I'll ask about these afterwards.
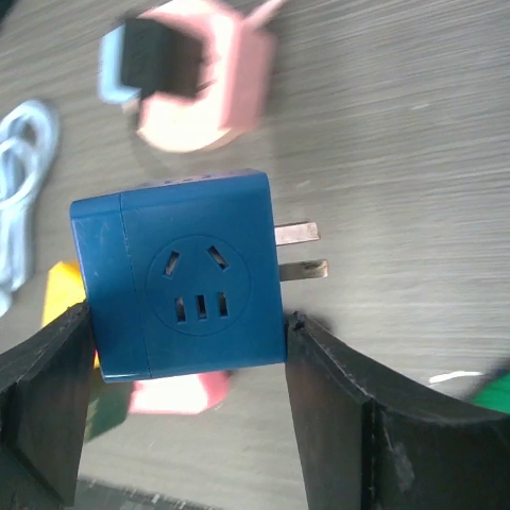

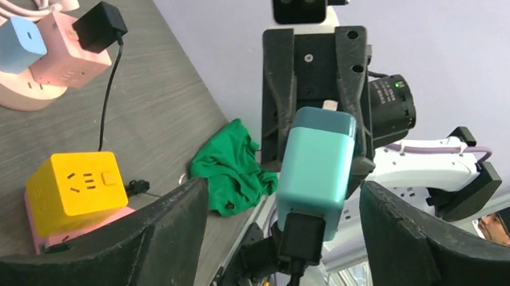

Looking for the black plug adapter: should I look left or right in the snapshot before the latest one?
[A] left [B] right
[A] left
